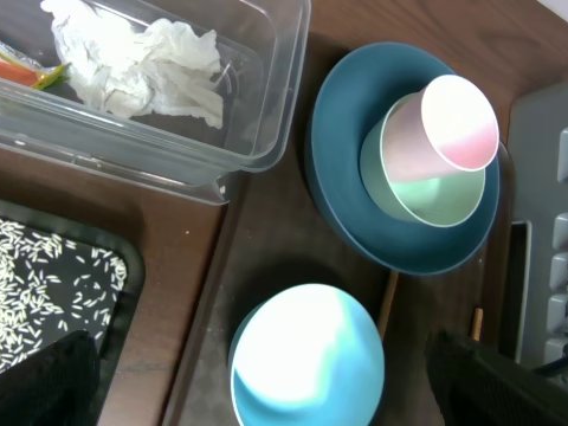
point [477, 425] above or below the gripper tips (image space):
below
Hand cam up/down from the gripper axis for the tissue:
up
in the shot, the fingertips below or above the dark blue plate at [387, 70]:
below
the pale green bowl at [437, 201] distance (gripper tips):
29.7 centimetres
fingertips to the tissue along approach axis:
21.1 centimetres
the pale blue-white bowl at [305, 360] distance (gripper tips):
23.3 centimetres
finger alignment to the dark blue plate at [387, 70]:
11.8 centimetres right, then 3.5 centimetres up
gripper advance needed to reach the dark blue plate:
30.6 centimetres
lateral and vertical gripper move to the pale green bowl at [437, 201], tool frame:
15.8 centimetres right, then 6.9 centimetres down
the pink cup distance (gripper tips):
27.5 centimetres
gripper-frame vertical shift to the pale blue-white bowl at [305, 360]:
17.0 centimetres down
